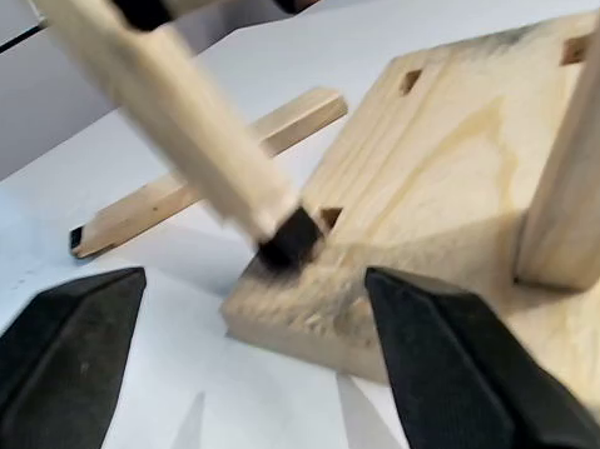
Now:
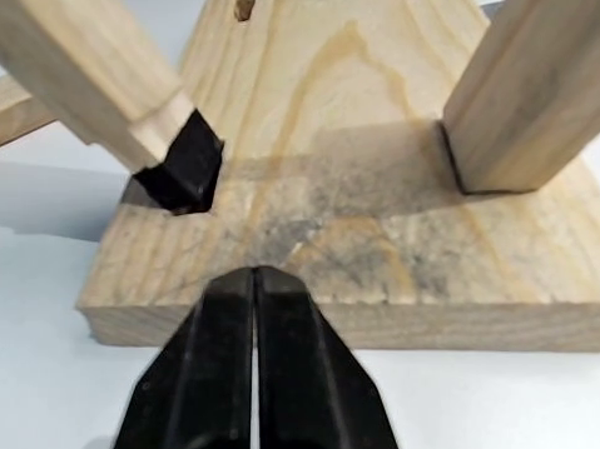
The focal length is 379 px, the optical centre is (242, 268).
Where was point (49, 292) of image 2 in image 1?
hidden
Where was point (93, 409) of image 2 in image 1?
hidden
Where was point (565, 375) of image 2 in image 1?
out of view
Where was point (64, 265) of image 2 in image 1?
hidden
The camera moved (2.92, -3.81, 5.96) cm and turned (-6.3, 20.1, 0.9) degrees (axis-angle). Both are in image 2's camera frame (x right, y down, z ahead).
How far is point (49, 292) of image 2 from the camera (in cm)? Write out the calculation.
In image 1: hidden, so can't triangulate
Depth ≈ 14.0 cm
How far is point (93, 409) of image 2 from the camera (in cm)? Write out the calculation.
In image 1: hidden, so can't triangulate
Depth ≈ 11.0 cm
